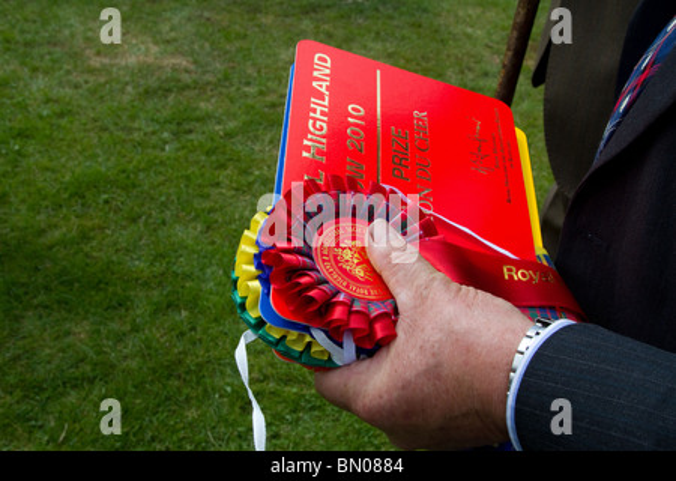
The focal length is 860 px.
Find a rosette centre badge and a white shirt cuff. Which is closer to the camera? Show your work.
Rosette centre badge: pixel (349, 259), depth ≈ 58.4 cm
White shirt cuff: pixel (520, 376), depth ≈ 50.7 cm
Depths: 50.7 < 58.4
Closer to the camera: white shirt cuff
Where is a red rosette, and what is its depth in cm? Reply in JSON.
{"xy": [337, 256], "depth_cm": 58.4}
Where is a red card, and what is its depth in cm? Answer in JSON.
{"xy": [407, 143], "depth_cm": 65.9}
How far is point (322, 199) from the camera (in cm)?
58.3
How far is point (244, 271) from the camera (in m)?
0.579
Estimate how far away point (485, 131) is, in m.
0.700
